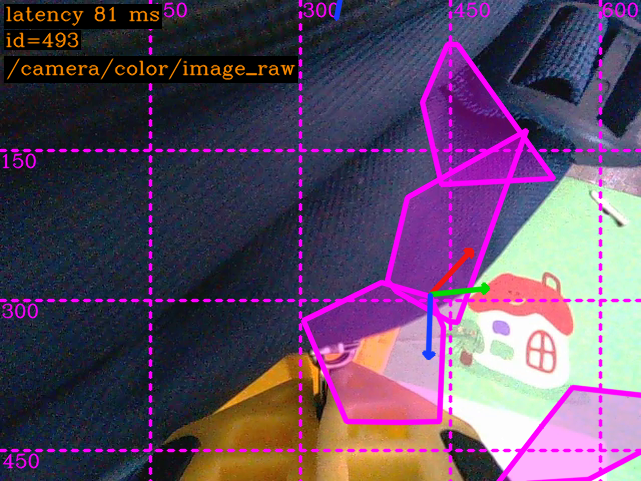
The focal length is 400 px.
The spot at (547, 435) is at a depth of 0.115 meters.
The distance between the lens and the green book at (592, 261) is 0.135 meters.
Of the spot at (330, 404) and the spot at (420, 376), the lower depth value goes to the spot at (330, 404).
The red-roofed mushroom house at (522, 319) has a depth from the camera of 0.125 meters.
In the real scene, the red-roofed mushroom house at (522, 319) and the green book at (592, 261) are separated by 0.036 meters, point to point.
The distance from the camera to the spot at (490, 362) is 0.120 meters.
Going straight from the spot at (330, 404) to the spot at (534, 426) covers 0.080 meters.
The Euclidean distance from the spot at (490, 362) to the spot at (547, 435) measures 0.026 meters.
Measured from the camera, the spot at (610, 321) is 0.129 meters away.
